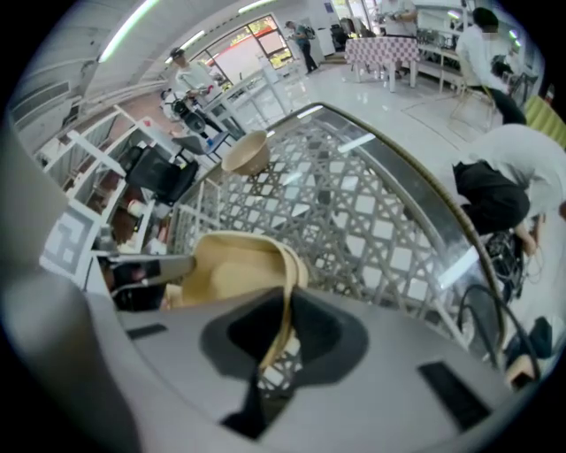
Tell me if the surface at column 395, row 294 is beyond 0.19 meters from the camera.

No.

